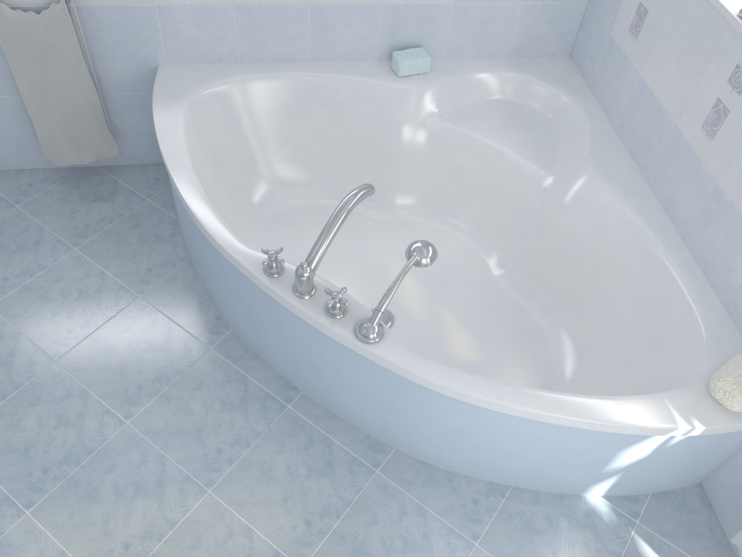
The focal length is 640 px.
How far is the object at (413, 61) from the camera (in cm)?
234.4
